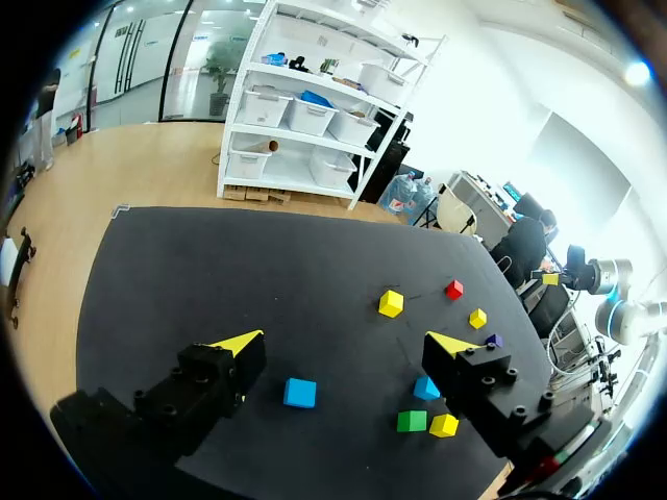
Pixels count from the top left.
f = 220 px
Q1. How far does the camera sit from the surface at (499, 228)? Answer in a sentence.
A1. The estimated depth of the surface at (499, 228) from the camera is 273.8cm.

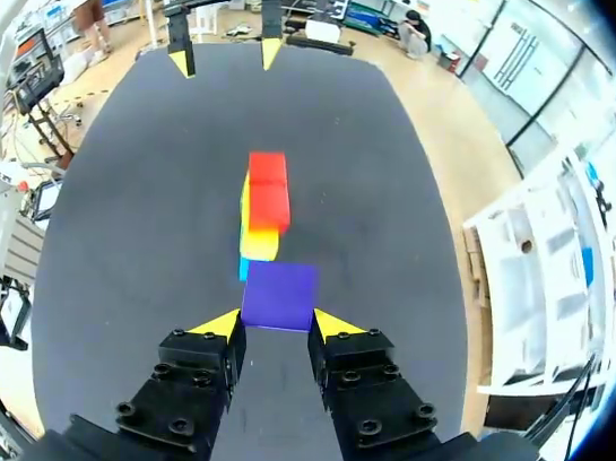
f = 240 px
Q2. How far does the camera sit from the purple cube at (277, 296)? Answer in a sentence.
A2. The estimated depth of the purple cube at (277, 296) from the camera is 9.6cm.

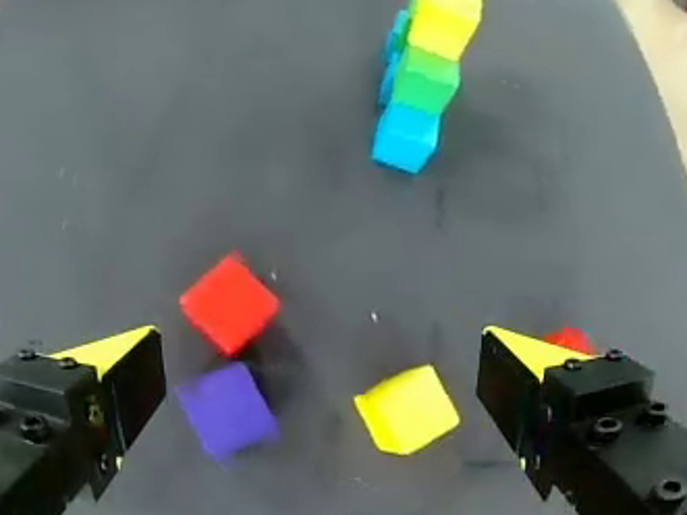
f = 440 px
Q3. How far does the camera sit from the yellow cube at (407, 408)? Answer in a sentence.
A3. The estimated depth of the yellow cube at (407, 408) from the camera is 17.8cm.

